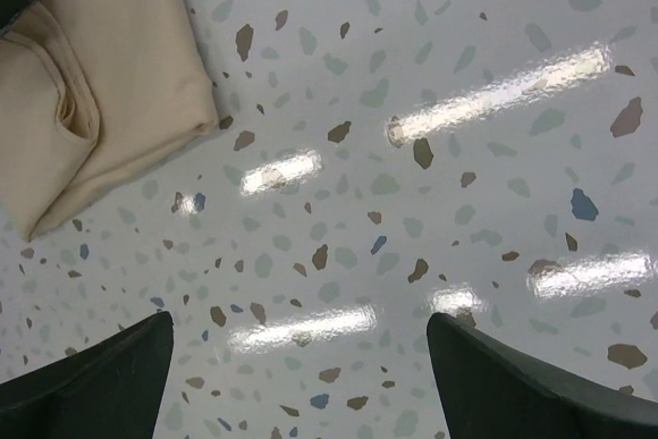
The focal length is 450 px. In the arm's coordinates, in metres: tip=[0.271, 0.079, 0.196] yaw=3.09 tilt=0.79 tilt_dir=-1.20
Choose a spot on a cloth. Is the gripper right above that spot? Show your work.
Cloth: pixel (94, 87)
Where the gripper would land: (403, 253)
Gap right in the image ≈ -0.251 m
Gap up in the image ≈ 0.128 m
Image right, in the arm's axes = (cos(yaw), sin(yaw)) = (cos(3.09), sin(3.09)) = (-0.999, 0.052)
Image up, in the arm's axes = (-sin(yaw), cos(yaw)) = (-0.052, -0.999)
Move = gap right × image right + gap up × image up = -0.251 × (-0.999, 0.052) + 0.128 × (-0.052, -0.999) = (0.244, -0.141) m
Target = tip + move = (0.271, 0.079) + (0.244, -0.141) = (0.515, -0.062) m
Distance to move = √(0.244² + (-0.141)²) = 0.282 m
Lined up (within 0.02 m)? 0.282 ≥ 0.02, so no
